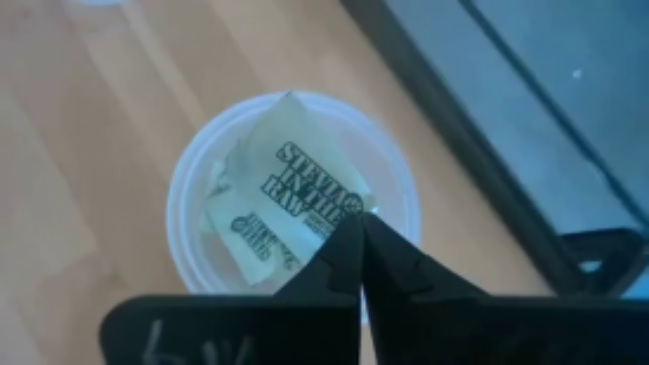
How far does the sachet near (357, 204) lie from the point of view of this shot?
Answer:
11.3 cm
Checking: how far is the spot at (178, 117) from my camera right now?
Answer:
22.0 cm
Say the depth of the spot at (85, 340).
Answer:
17.7 cm
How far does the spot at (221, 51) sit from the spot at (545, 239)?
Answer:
27.5 cm
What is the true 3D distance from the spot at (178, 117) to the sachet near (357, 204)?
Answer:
16.0 cm
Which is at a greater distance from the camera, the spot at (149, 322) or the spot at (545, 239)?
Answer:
the spot at (545, 239)
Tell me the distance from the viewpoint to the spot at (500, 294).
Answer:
23.5 cm
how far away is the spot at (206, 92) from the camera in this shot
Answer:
22.9 cm
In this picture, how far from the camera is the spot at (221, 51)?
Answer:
23.9 cm
